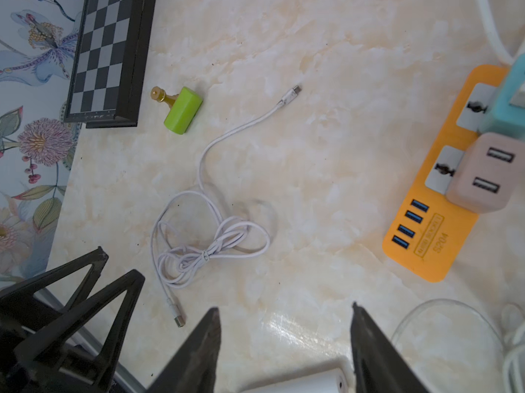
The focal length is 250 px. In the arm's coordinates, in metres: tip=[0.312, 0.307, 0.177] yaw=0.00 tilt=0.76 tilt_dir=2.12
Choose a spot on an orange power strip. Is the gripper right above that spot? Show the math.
Orange power strip: pixel (434, 215)
Going straight down, the gripper lands at: (361, 266)
Gap right in the picture ≈ 0.063 m
Gap up in the picture ≈ 0.044 m
Picture right, in the arm's axes = (cos(yaw), sin(yaw)) = (cos(0.00), sin(0.00)) = (1.000, 0.000)
Picture up, in the arm's axes = (-sin(yaw), cos(yaw)) = (0.000, 1.000)
Move = gap right * picture right + gap up * picture up = 0.063 * (1.000, 0.000) + 0.044 * (0.000, 1.000) = (0.063, 0.044) m
Goal = tip + move = (0.312, 0.307) + (0.063, 0.044) = (0.375, 0.351) m
Length of the move = sqrt(0.063^2 + 0.044^2) = 0.077 m
Lined up (within 0.02 m)? 0.077 >= 0.02, so no
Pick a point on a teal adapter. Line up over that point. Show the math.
Teal adapter: pixel (512, 117)
Going straight down, the gripper lands at: (361, 266)
Gap right in the picture ≈ 0.103 m
Gap up in the picture ≈ 0.096 m
Picture right, in the arm's axes = (cos(yaw), sin(yaw)) = (cos(0.00), sin(0.00)) = (1.000, 0.000)
Picture up, in the arm's axes = (-sin(yaw), cos(yaw)) = (0.000, 1.000)
Move = gap right * picture right + gap up * picture up = 0.103 * (1.000, 0.000) + 0.096 * (0.000, 1.000) = (0.103, 0.096) m
Goal = tip + move = (0.312, 0.307) + (0.103, 0.096) = (0.415, 0.403) m
Length of the move = sqrt(0.103^2 + 0.096^2) = 0.141 m
Lined up to begin with (within 0.02 m)? 0.141 >= 0.02, so no
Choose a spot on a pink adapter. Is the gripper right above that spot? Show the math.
Pink adapter: pixel (484, 173)
Going straight down, the gripper lands at: (361, 266)
Gap right in the picture ≈ 0.087 m
Gap up in the picture ≈ 0.065 m
Picture right, in the arm's axes = (cos(yaw), sin(yaw)) = (cos(0.00), sin(0.00)) = (1.000, 0.000)
Picture up, in the arm's axes = (-sin(yaw), cos(yaw)) = (0.000, 1.000)
Move = gap right * picture right + gap up * picture up = 0.087 * (1.000, 0.000) + 0.065 * (0.000, 1.000) = (0.087, 0.065) m
Goal = tip + move = (0.312, 0.307) + (0.087, 0.065) = (0.399, 0.372) m
Length of the move = sqrt(0.087^2 + 0.065^2) = 0.109 m
Lined up (within 0.02 m)? 0.109 >= 0.02, so no
